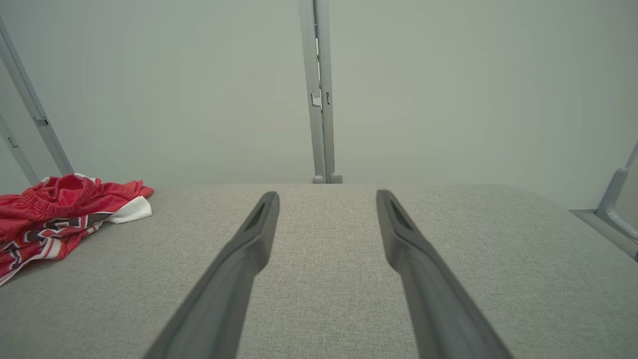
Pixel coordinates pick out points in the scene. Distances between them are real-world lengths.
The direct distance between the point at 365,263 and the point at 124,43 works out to 88 centimeters.
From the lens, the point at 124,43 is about 68 centimeters away.
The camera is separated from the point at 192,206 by 43 centimeters.
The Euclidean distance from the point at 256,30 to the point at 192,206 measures 49 centimeters.
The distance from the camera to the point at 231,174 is 83 centimeters.
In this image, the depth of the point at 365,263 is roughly 28 centimeters.
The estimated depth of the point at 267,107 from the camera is 73 centimeters.
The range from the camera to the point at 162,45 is 67 centimeters.
